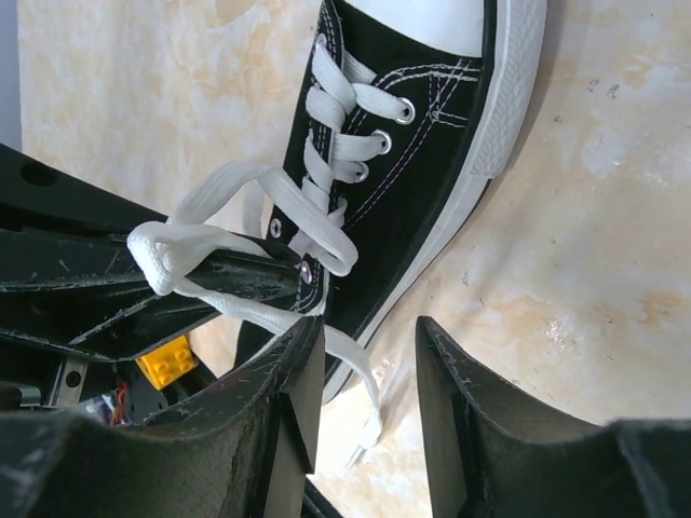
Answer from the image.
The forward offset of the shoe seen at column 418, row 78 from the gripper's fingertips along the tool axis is 7 centimetres.
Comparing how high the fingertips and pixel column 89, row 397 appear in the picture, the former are higher.
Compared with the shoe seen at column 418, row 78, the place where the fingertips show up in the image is lower.
